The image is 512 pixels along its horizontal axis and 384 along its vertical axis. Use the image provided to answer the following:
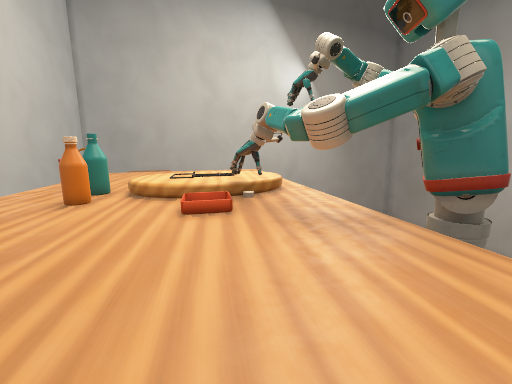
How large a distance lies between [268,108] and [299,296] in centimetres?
47.6

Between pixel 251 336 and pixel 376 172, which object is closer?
pixel 251 336

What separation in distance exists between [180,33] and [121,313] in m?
2.840

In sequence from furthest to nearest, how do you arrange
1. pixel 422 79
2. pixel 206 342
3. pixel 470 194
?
1. pixel 470 194
2. pixel 422 79
3. pixel 206 342

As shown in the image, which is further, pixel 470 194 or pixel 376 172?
pixel 376 172

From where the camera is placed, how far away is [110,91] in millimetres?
2411

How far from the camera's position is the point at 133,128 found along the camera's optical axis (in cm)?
250.1

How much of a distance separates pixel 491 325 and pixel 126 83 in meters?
2.882

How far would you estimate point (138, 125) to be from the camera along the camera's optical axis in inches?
98.67

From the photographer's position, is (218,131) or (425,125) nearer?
(425,125)

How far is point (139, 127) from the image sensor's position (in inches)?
98.85

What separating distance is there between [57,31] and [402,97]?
2756 mm

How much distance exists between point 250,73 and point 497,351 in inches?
111.08

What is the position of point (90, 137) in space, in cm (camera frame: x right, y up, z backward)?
(-50.2, 16.5, -76.8)

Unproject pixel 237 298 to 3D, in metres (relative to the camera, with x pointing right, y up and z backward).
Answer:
(-0.017, -0.098, -0.233)

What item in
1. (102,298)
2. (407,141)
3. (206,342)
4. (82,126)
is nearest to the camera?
(206,342)

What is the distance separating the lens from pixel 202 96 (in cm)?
258.3

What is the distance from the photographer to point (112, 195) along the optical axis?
30.79 inches

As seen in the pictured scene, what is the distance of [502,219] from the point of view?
6.516 feet

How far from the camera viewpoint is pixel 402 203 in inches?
117.58

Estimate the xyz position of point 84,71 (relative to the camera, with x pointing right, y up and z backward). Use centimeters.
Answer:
(-158.5, 111.3, -234.3)

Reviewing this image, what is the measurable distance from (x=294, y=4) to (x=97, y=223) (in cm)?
301.0

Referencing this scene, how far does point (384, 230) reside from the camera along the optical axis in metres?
0.420
